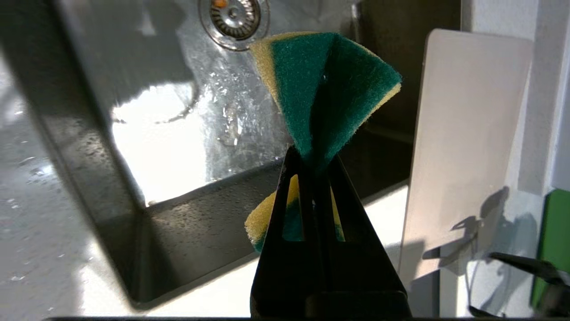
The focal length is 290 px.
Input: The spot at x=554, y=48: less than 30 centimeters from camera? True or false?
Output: False
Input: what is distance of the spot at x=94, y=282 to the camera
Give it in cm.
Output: 25.3
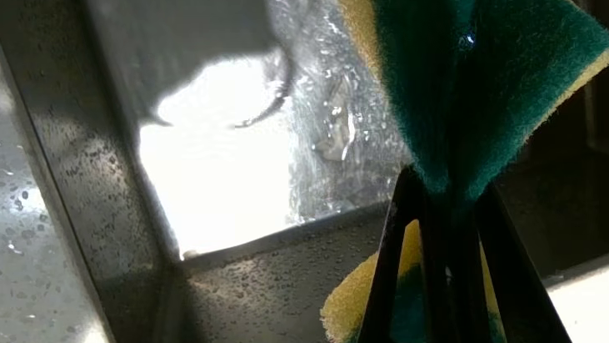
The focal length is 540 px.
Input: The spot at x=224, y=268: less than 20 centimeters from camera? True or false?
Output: False
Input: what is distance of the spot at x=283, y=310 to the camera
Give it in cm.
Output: 41.1
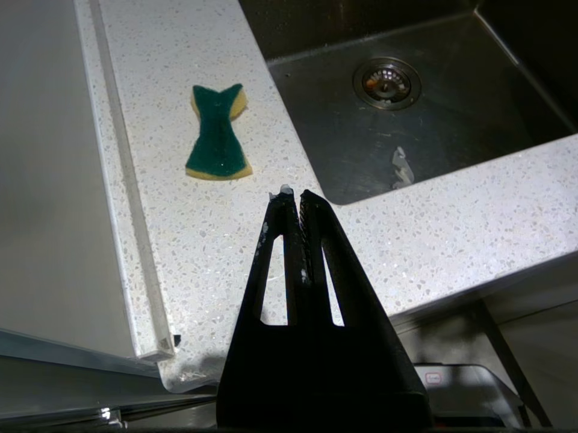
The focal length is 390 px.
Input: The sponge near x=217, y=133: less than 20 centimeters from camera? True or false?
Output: False
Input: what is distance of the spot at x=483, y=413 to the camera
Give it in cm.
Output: 85.4
